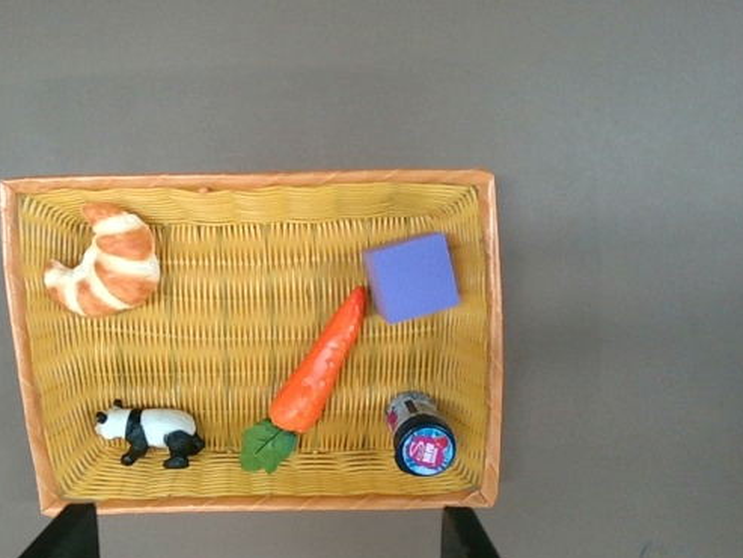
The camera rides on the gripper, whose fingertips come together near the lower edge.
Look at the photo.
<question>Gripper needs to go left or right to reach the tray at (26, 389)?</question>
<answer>left</answer>
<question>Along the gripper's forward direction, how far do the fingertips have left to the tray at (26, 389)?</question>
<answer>31 centimeters</answer>
